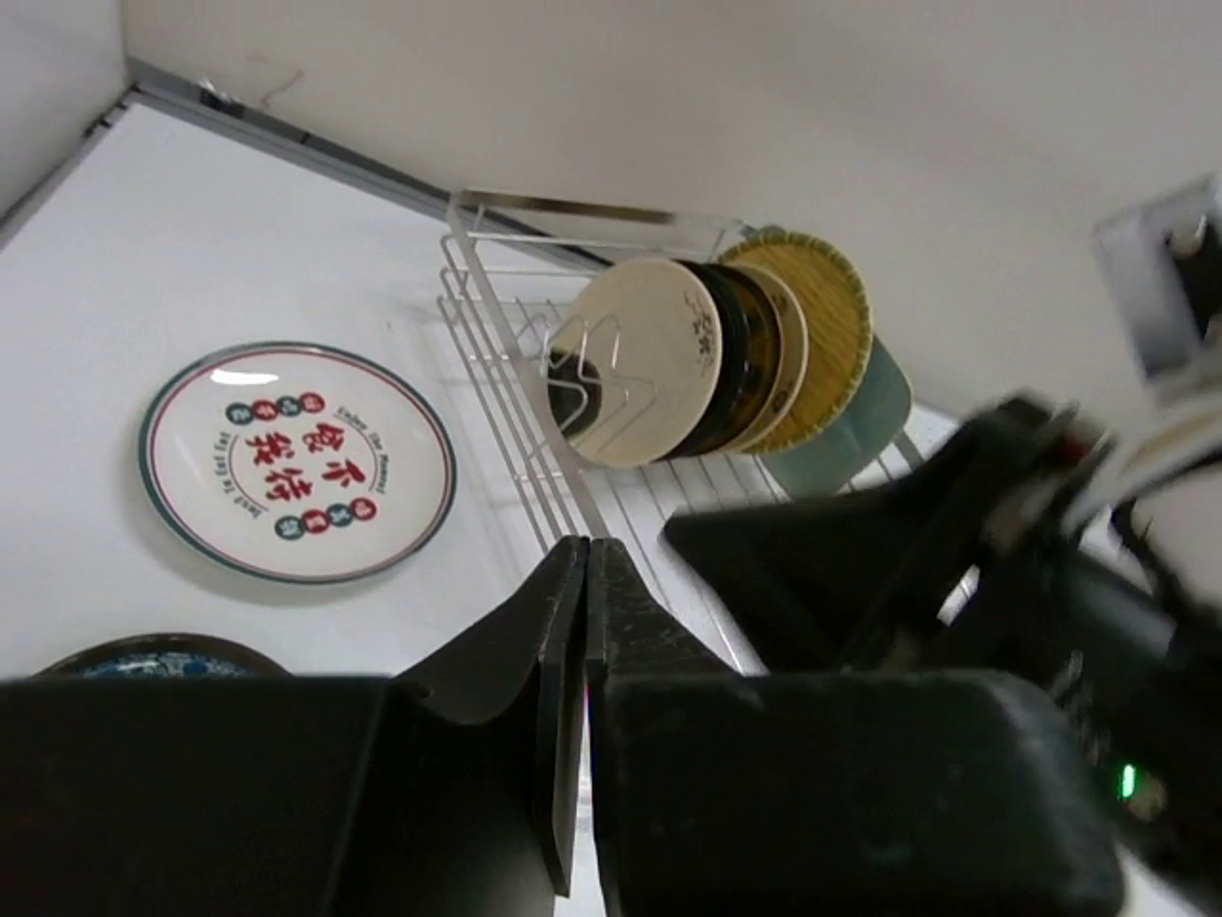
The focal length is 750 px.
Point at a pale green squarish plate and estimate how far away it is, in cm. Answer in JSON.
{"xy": [812, 469], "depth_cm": 57.4}
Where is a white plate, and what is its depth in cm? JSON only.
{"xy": [294, 459], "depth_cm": 45.3}
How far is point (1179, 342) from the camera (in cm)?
14.8
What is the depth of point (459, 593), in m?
0.455
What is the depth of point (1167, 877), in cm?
15.4
